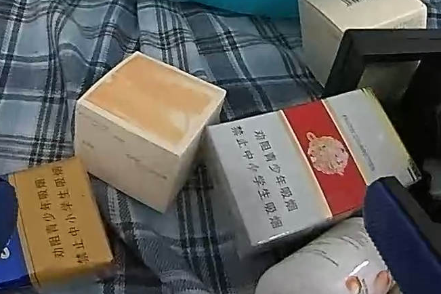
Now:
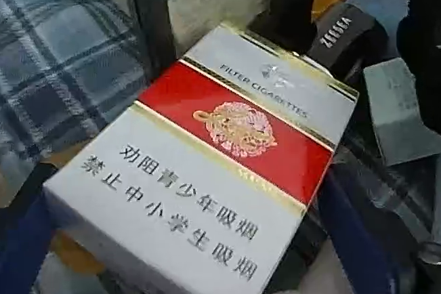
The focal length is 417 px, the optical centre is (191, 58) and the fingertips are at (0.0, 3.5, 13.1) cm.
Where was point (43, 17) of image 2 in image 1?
[246, 44]
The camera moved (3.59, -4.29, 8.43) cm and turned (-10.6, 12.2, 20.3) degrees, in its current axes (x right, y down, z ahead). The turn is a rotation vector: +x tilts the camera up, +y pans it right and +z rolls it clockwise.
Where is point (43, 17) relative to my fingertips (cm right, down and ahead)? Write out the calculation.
Same point in image 1: (246, 44)
Lens distortion: too large to triangulate
Depth by eye ≈ 19.3 cm
Right of the camera ≈ -7.2 cm
Down from the camera ≈ -2.0 cm
From the fingertips = (right, down, depth) - fingertips = (-7.2, -2.0, 19.3) - (0.0, 3.5, 13.1) = (-7.2, -5.5, 6.2) cm
Between the fingers? no
